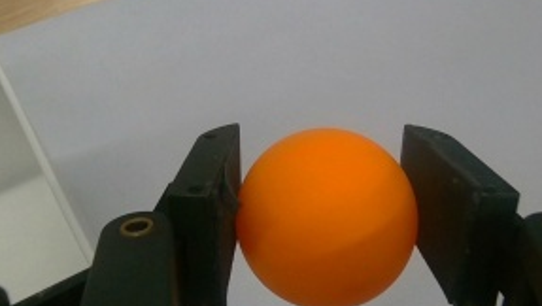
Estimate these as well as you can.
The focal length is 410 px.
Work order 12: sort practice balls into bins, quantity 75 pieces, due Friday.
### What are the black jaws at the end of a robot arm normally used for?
Gripping and holding objects

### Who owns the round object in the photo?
Can't tell from the photo

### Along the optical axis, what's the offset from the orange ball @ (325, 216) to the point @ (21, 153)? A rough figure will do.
0.14 m

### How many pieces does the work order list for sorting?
The work order lists 75 pieces.

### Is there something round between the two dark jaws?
Yes, a round object sits between the two jaws.

